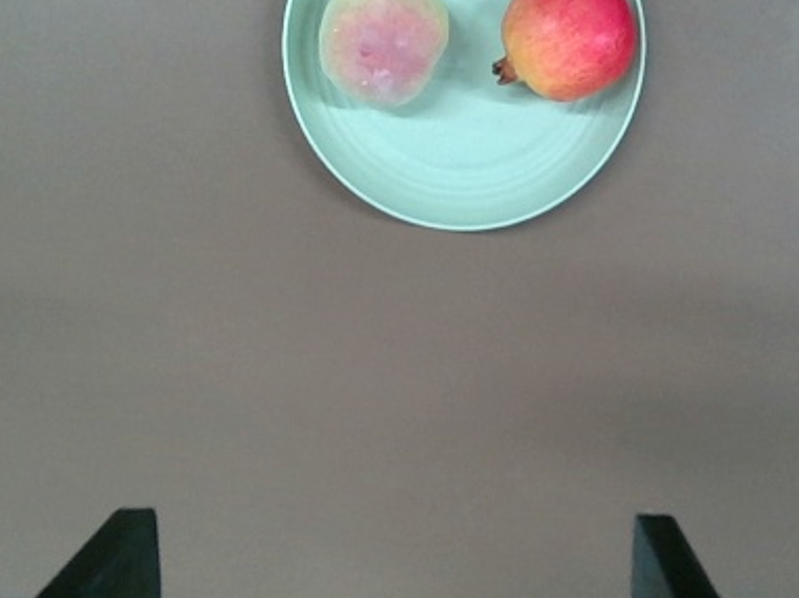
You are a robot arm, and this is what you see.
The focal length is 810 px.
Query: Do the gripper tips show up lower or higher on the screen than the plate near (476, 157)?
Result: lower
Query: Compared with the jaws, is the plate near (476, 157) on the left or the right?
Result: right
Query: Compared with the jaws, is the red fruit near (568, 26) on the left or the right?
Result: right
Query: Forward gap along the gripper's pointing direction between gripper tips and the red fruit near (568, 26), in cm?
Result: 30.9
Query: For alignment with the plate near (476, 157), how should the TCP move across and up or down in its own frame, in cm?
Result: 2.8 right, 7.0 up
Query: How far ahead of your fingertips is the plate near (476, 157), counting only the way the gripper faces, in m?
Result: 0.382
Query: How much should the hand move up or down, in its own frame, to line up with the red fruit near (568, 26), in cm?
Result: 14.5 up
